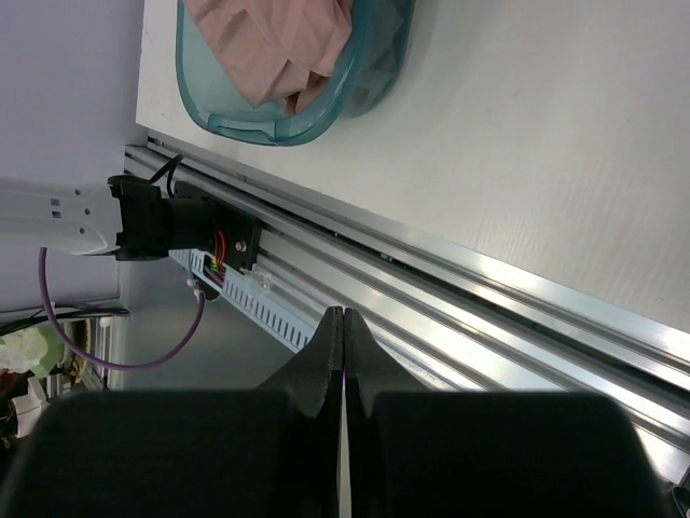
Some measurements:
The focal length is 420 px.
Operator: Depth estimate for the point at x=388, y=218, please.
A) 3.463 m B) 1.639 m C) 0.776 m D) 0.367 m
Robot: D) 0.367 m
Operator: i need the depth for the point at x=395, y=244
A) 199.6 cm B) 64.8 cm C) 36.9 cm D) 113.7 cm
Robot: C) 36.9 cm
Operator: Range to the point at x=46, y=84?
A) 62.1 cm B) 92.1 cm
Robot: A) 62.1 cm
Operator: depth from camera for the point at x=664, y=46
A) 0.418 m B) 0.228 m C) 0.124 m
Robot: B) 0.228 m
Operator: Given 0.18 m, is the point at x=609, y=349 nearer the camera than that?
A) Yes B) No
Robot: B) No
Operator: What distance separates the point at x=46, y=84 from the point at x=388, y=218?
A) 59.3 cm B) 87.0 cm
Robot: A) 59.3 cm
